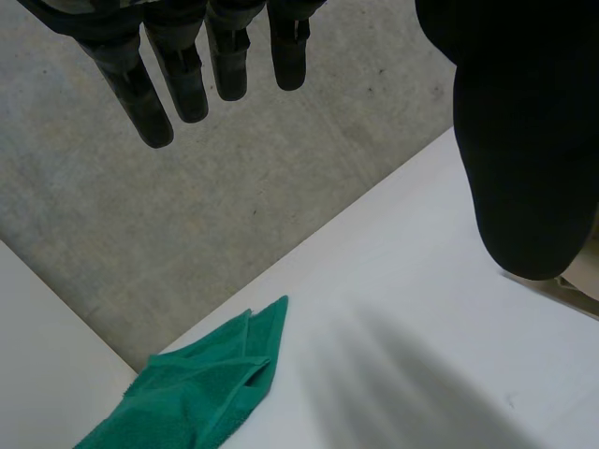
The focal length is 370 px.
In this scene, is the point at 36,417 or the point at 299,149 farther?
the point at 299,149

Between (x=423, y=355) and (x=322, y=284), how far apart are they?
0.715 feet

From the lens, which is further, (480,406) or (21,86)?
(21,86)

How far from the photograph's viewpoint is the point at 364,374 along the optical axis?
0.936ft

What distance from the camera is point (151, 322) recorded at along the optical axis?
68.0cm

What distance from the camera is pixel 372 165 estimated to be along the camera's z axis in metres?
0.708

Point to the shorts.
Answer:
(585, 275)

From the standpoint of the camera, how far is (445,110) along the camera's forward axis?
2.348 ft

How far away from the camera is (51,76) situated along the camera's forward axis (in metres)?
0.582

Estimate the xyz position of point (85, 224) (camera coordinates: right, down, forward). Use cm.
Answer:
(-37.0, -0.5, 62.9)

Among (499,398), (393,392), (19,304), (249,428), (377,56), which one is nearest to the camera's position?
(499,398)

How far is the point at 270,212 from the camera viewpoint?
68.6 centimetres

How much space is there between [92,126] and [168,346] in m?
0.413

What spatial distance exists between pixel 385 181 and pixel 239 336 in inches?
15.63

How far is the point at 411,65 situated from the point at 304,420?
642mm

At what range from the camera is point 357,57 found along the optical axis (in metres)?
0.667

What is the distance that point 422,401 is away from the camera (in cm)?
23.2

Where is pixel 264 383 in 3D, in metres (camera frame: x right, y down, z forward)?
(-0.035, 0.150, 0.351)
